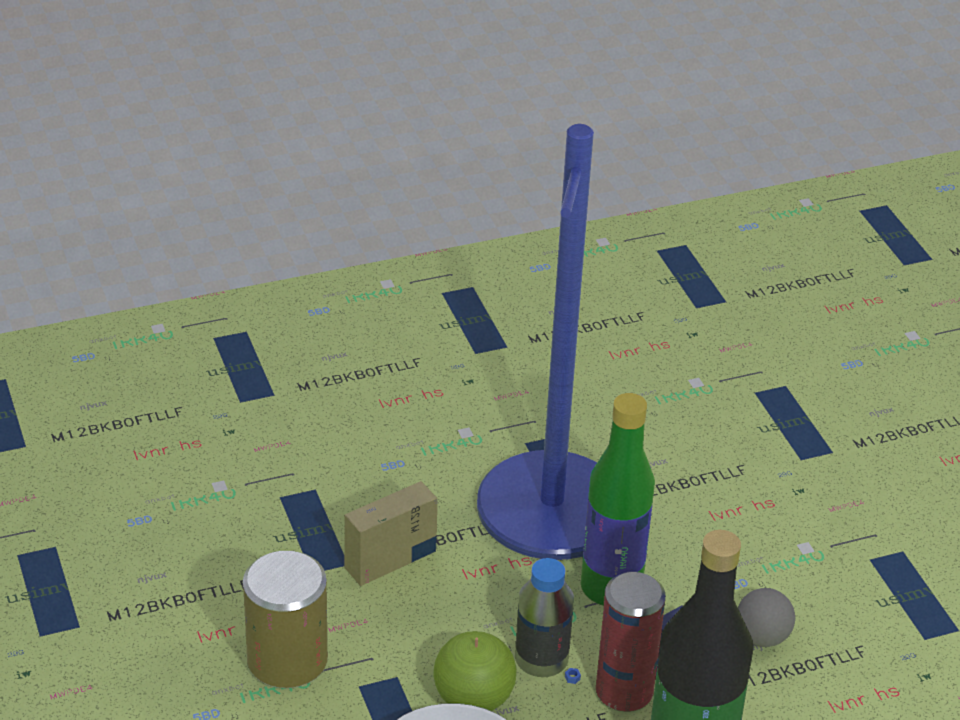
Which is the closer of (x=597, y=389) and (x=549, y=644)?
(x=549, y=644)

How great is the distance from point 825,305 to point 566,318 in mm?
536

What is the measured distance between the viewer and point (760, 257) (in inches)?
98.30

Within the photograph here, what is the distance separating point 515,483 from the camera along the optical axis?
2173mm

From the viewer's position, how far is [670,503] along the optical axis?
2.178 metres

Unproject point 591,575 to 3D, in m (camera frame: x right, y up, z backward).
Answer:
(0.105, -0.204, -2.053)

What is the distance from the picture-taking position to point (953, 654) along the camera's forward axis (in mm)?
2035

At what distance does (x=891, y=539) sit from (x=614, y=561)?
30.8cm

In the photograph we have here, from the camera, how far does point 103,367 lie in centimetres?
230.9

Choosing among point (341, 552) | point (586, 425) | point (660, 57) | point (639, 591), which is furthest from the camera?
point (660, 57)

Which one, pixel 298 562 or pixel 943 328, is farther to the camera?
pixel 943 328

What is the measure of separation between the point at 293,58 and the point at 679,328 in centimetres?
230.0

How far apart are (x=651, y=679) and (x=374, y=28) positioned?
9.465 ft

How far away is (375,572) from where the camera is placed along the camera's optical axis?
2077mm

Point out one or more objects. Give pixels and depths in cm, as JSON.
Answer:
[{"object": "box", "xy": [390, 533], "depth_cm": 205.6}]

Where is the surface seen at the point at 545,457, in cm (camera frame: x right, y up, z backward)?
(6.4, -9.5, -211.4)

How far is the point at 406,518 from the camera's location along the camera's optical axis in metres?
2.058

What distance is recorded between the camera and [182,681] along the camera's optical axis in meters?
1.977
